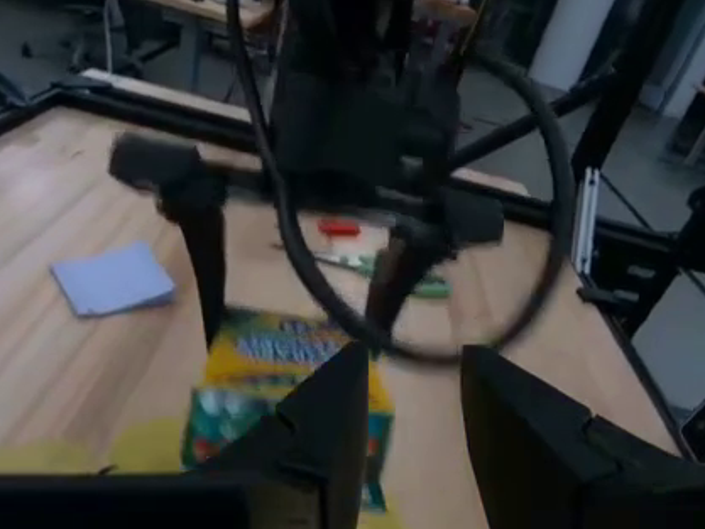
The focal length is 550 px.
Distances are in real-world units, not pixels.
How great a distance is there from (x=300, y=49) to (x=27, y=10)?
447.4cm

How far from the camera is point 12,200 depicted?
1.719ft

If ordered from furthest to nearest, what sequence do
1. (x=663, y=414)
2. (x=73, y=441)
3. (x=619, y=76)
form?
1. (x=619, y=76)
2. (x=663, y=414)
3. (x=73, y=441)

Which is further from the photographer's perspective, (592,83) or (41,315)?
(592,83)

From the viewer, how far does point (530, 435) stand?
7.1 cm

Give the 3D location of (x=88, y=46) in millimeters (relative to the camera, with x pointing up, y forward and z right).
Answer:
(1278, 3280, -1545)

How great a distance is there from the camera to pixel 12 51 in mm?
3066

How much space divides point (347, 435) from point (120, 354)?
36.3 cm

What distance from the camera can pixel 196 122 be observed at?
2.545ft

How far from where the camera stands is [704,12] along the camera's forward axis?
15.895 feet

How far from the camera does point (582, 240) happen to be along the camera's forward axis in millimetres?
742

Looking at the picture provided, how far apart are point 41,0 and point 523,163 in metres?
3.57

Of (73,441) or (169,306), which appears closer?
(73,441)

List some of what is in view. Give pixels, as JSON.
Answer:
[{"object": "crayon box", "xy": [278, 391]}]

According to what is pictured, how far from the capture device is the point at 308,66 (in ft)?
0.77

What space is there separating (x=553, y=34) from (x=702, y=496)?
573.5 cm

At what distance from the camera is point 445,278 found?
0.59m

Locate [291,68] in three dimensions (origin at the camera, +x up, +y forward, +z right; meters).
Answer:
(0.085, 0.240, -0.026)
